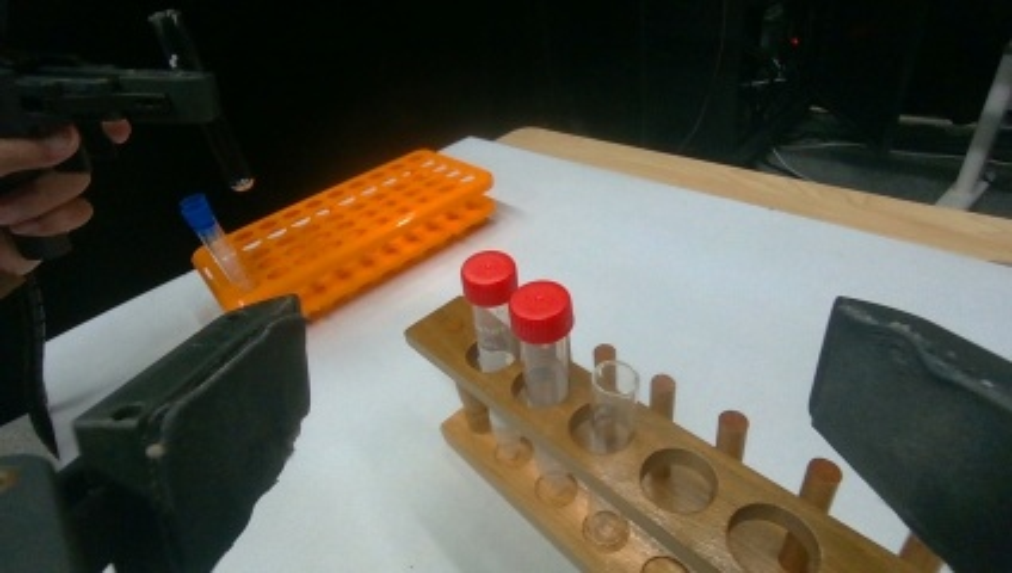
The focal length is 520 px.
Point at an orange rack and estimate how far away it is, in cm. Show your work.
Pixel: (321, 249)
Edge pixels: (217, 300), (489, 176)
Size in pixels = sqrt((489 - 217)**2 + (300 - 176)**2) = 299 px
True size ~ 23.6 cm
Distance = focal length * true size / size in pixels = 520 * 23.6 / 299 = 41.0 cm
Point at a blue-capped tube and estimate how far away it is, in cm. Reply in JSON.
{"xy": [194, 208], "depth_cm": 33.0}
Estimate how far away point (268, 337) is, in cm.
7.5
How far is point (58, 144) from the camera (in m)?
0.262
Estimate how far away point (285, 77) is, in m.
0.999
